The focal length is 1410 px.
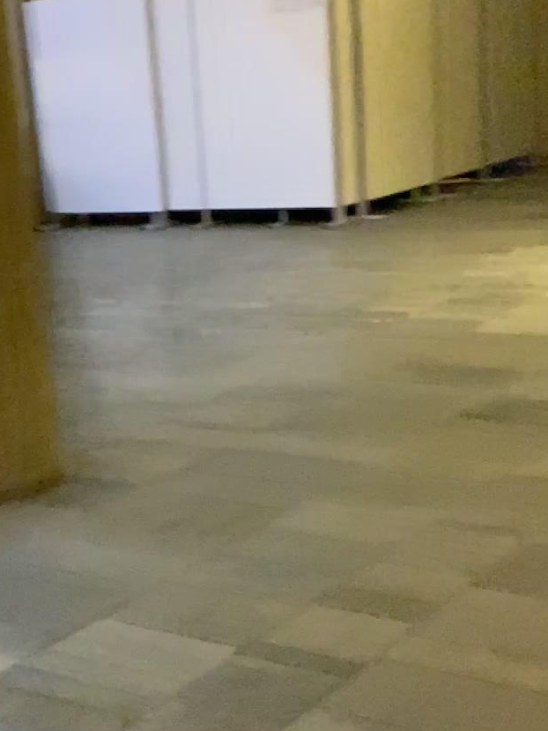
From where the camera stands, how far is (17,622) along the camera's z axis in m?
3.62

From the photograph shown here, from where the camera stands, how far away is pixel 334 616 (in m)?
3.54

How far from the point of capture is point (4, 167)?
457 cm

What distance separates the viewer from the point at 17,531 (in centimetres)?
432

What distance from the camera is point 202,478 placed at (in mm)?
4698

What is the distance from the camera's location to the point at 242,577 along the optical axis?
12.6 feet

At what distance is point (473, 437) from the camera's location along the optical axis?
4.95 meters
